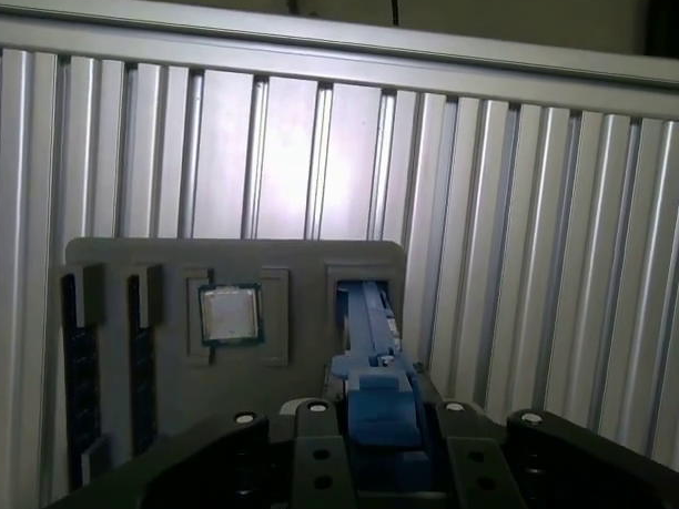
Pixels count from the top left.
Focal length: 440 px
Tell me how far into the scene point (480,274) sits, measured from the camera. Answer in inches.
11 inches

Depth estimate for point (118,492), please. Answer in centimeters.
8 centimeters

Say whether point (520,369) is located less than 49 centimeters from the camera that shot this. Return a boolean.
True

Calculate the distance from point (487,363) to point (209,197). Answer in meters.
0.21 meters

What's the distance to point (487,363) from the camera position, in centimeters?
29 centimeters

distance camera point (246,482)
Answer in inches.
4 inches

